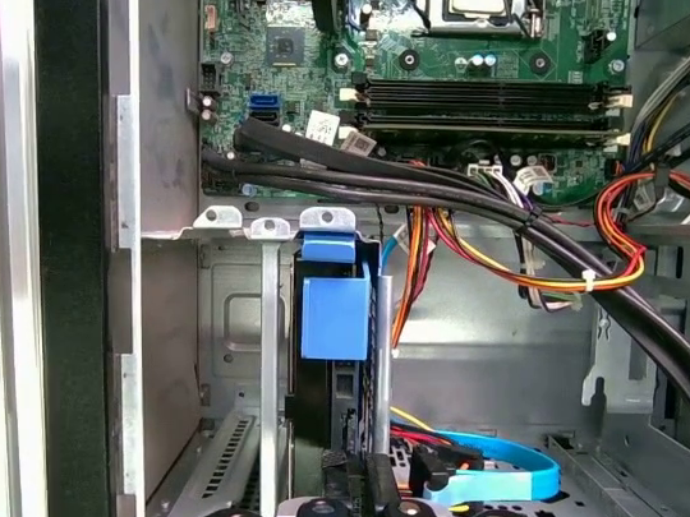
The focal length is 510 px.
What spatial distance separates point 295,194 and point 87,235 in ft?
0.551

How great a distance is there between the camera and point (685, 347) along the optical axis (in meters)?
0.202

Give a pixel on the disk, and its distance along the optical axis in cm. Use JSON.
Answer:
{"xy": [335, 323], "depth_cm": 15.8}

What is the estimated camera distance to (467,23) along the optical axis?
0.286 metres

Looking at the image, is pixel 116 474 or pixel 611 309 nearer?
pixel 116 474

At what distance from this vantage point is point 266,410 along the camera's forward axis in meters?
0.164

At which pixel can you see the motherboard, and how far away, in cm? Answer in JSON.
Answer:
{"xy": [428, 36], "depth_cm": 29.1}

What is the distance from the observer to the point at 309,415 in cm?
16.5

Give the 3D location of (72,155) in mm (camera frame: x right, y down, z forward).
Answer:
(-76, -29, 138)

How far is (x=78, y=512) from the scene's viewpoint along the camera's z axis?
5.66 inches

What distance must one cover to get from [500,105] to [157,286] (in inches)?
8.18

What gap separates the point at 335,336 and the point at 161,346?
118mm

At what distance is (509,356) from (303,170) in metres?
0.183

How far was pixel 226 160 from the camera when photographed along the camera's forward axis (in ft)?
0.826

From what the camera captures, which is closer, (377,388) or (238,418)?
(377,388)

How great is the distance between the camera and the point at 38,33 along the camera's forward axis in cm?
13.5

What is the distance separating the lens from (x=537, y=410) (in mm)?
322

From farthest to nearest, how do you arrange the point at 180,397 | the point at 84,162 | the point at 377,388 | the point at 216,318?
the point at 216,318 > the point at 180,397 > the point at 377,388 > the point at 84,162

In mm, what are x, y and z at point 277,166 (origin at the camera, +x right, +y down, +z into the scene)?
(-31, -42, 232)

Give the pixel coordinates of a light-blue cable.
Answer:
(492, 464)
